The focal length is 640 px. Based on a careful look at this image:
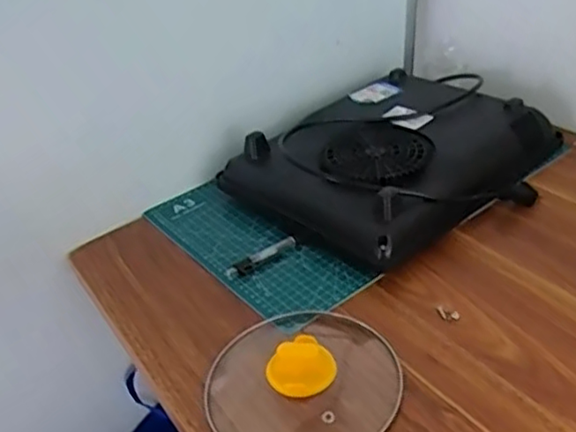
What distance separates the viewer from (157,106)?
697 mm

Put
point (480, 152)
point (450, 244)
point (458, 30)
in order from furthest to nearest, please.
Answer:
point (458, 30) > point (480, 152) > point (450, 244)

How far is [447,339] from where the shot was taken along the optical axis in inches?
21.34

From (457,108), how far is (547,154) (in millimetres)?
120

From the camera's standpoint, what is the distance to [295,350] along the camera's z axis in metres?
0.505

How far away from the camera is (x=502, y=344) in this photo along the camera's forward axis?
20.88 inches

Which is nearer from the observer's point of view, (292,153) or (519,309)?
(519,309)

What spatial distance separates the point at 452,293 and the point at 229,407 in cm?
23.0

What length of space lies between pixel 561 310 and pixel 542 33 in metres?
0.439

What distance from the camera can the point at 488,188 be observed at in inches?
27.31

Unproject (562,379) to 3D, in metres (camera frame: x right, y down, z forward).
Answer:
(0.215, 0.128, 0.493)

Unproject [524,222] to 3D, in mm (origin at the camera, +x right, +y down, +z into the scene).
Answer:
(251, 7, 668)

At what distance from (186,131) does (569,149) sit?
18.50 inches

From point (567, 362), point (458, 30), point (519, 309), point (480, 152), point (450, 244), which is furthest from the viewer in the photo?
point (458, 30)

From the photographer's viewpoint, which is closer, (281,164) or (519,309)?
(519,309)

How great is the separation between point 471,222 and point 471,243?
0.128ft

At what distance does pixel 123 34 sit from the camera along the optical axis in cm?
53.4

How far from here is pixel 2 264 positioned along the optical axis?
802 millimetres

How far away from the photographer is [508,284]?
591 millimetres

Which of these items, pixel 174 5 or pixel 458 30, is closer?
pixel 174 5

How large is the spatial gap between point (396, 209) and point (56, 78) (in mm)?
328

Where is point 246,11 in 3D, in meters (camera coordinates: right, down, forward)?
(-0.047, -0.234, 0.730)

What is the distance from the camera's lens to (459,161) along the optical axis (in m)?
0.696
